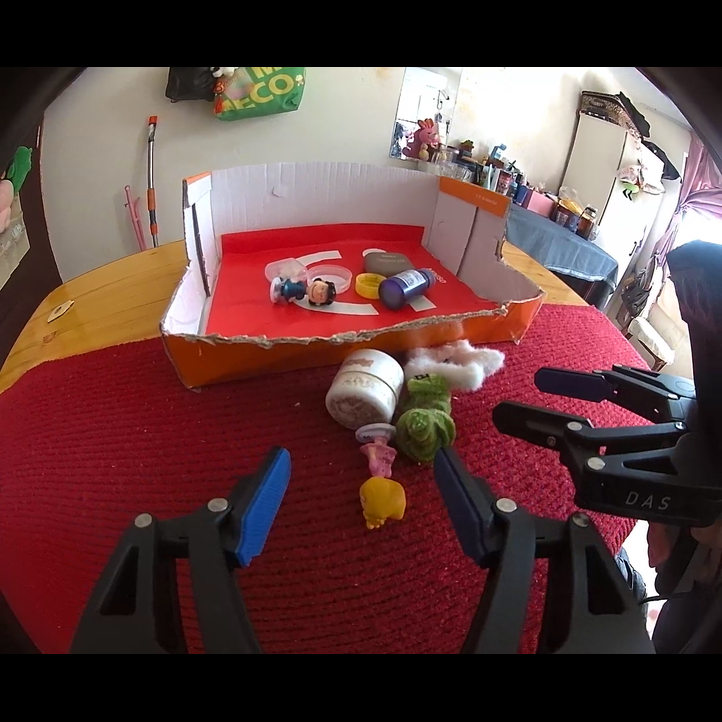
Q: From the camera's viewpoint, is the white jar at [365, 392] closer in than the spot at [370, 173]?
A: Yes
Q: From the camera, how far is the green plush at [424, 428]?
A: The green plush at [424, 428] sits 0.122 m from the camera.
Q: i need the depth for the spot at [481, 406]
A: The distance from the camera to the spot at [481, 406] is 0.171 m.
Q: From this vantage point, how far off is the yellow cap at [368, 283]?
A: The depth of the yellow cap at [368, 283] is 0.244 m.
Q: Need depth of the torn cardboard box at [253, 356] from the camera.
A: From the lens, the torn cardboard box at [253, 356] is about 0.135 m away.
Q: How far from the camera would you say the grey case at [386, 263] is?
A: As far as I can tell, the grey case at [386, 263] is 0.251 m from the camera.
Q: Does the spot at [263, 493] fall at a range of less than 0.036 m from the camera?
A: No
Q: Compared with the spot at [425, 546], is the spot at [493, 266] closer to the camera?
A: No
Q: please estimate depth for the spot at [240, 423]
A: The estimated depth of the spot at [240, 423] from the camera is 0.143 m.
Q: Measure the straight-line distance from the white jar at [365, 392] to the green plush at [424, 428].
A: Measured point to point, the white jar at [365, 392] and the green plush at [424, 428] are 0.031 m apart.
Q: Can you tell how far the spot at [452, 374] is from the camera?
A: The range from the camera to the spot at [452, 374] is 0.142 m.
